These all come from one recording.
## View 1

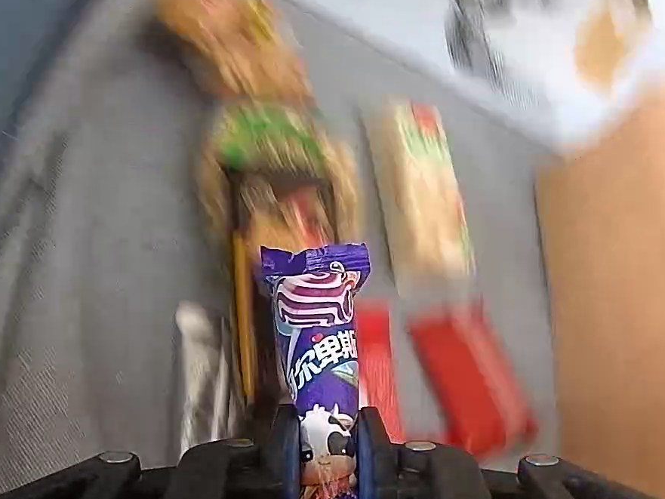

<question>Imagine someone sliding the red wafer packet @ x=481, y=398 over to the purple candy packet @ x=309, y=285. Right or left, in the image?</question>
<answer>left</answer>
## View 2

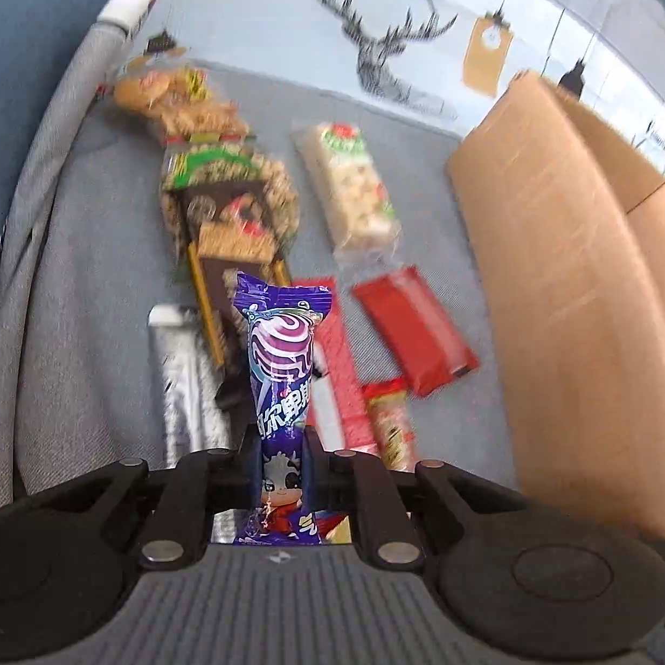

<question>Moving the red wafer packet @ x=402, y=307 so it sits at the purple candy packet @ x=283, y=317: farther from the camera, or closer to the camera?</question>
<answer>closer</answer>
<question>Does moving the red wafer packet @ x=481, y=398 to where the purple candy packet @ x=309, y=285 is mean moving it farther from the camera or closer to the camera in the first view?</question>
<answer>closer</answer>
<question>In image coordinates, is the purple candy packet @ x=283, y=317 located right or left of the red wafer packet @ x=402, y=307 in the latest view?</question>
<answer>left</answer>
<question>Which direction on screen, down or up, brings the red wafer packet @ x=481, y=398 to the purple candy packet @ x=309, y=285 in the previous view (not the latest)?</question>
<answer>up</answer>
